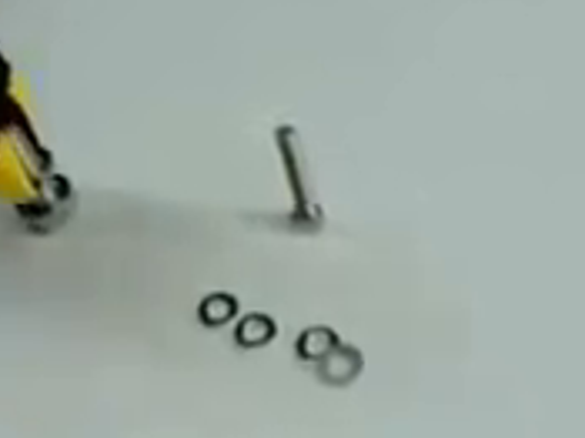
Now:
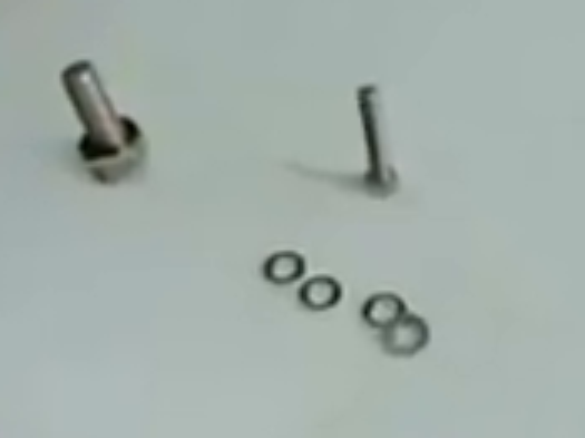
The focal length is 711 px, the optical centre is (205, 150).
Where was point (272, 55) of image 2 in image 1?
[199, 101]
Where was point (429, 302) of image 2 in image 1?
[361, 332]
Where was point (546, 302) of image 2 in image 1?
[478, 322]
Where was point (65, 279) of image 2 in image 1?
[9, 334]
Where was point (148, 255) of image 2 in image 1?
[87, 306]
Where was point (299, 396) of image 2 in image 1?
[240, 432]
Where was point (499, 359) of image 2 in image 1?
[435, 381]
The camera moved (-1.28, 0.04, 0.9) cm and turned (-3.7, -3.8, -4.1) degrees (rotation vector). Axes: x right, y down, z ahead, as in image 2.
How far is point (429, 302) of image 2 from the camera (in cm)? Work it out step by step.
In image 1: (361, 332)
Lens distortion: too large to triangulate
Estimated depth ≈ 28.8 cm
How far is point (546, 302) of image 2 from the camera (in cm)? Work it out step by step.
In image 1: (478, 322)
Lens distortion: too large to triangulate
Estimated depth ≈ 26.9 cm
